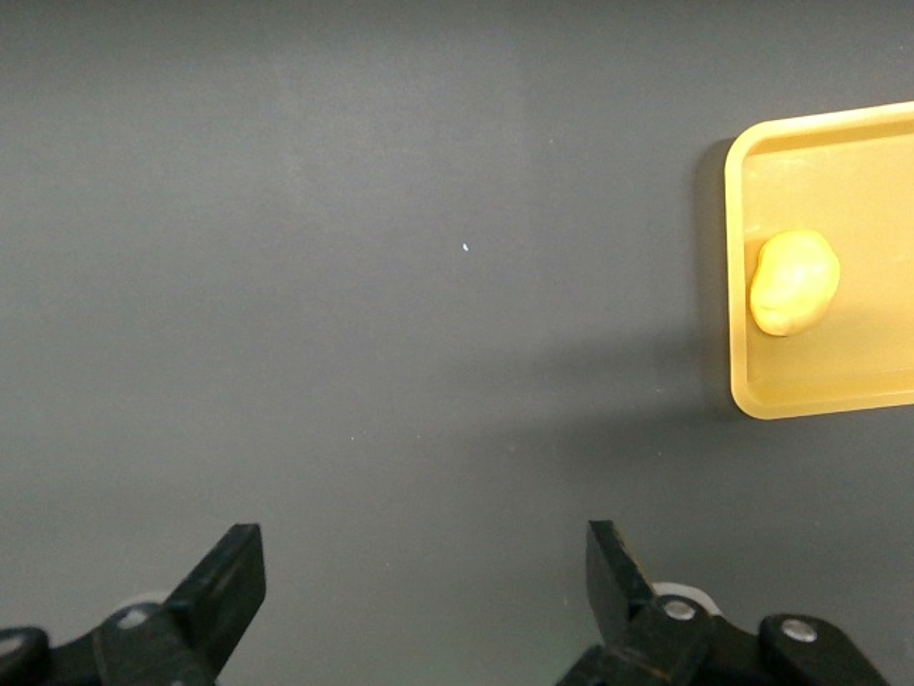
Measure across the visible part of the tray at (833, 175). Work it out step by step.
Physical span ≈ 26.2 cm
Opposite edges: (818, 114), (827, 411)
Apparent span = √((827 − 818)² + (411 − 114)²) = 297 px
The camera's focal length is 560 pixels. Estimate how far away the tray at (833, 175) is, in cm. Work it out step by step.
Depth = focal length × physical span ÷ apparent span = 560 × 26.2 ÷ 297 = 49.4 cm
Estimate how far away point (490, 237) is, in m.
0.514
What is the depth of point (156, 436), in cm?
56.6
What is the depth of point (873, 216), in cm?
49.7
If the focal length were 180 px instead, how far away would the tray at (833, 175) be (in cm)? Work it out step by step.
Depth = focal length × physical span ÷ apparent span = 180 × 26.2 ÷ 297 = 15.9 cm
